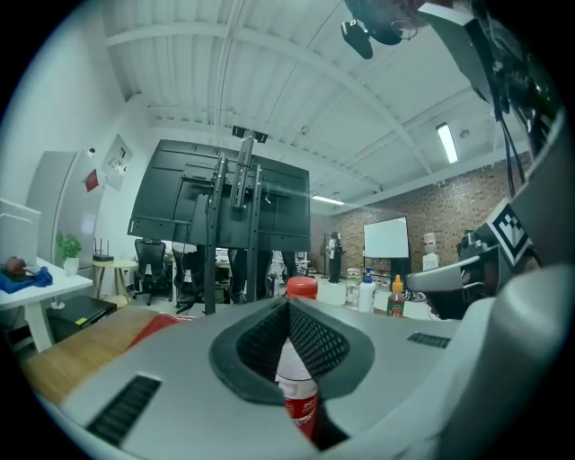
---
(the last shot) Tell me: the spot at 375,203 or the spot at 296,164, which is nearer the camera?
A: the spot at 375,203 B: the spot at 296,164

B

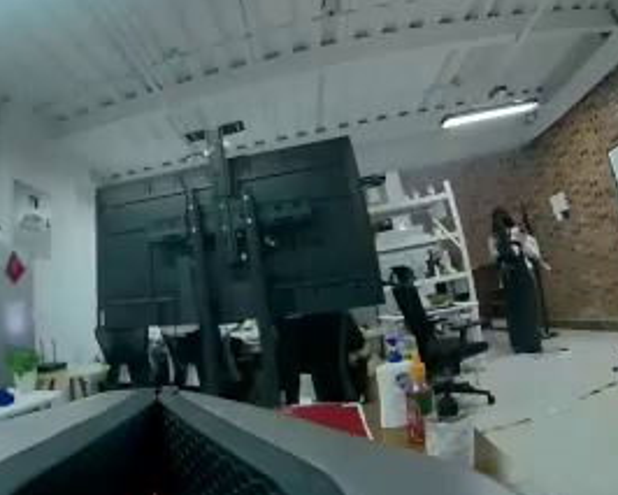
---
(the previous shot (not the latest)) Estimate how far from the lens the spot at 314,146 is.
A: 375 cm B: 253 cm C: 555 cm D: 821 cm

B

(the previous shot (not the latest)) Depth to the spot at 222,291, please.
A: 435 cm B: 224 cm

B

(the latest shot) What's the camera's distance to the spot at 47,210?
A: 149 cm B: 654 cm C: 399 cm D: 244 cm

D

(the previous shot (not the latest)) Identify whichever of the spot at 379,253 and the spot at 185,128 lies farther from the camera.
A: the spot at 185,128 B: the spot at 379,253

B

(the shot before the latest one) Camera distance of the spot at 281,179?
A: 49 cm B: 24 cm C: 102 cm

C

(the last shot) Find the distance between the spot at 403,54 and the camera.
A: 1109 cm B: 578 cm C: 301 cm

C

